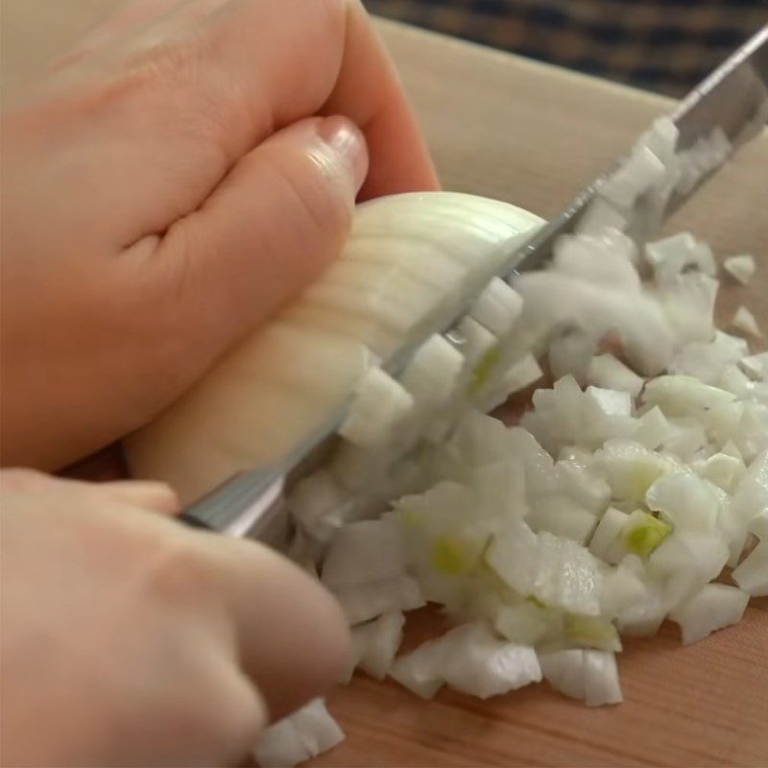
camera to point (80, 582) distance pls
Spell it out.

twenty-three centimetres

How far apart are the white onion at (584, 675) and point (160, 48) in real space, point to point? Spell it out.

fifteen centimetres

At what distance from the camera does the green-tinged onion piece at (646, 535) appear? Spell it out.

twenty-nine centimetres

